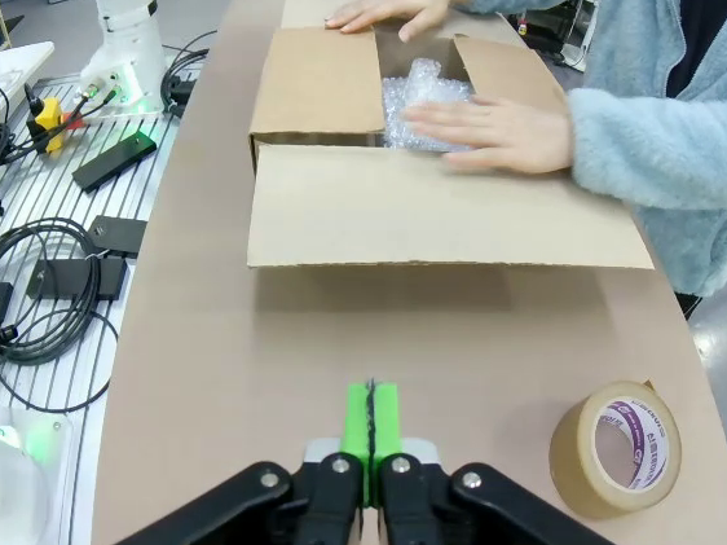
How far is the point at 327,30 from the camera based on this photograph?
1.736ft

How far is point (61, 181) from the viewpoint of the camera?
2.213 feet

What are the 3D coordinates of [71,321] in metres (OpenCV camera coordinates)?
(-0.378, 0.062, 0.514)

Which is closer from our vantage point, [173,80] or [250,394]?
[250,394]

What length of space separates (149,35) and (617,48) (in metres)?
0.79

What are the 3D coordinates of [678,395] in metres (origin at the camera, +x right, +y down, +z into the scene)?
(0.327, 0.124, 0.387)

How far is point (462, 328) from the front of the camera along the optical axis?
41.2 cm

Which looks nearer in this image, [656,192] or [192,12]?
[656,192]

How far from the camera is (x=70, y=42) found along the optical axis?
247.8 cm

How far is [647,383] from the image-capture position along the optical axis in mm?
352

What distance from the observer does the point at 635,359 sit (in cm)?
40.8

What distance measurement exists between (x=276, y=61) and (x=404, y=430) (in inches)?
15.57

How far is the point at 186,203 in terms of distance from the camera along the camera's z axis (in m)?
0.47

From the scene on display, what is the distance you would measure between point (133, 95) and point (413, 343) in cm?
74.3

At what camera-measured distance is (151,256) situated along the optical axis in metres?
0.42

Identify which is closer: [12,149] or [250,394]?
[250,394]

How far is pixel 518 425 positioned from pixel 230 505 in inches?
12.85

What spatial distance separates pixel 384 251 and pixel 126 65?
723mm

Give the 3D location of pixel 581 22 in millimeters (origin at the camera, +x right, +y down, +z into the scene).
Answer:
(1659, -1887, 2861)

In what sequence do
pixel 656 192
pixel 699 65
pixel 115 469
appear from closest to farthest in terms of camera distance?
pixel 115 469
pixel 656 192
pixel 699 65

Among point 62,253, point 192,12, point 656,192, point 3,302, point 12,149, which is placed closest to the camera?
point 656,192

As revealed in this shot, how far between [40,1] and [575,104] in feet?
16.04

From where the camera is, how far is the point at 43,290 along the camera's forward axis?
53.2cm
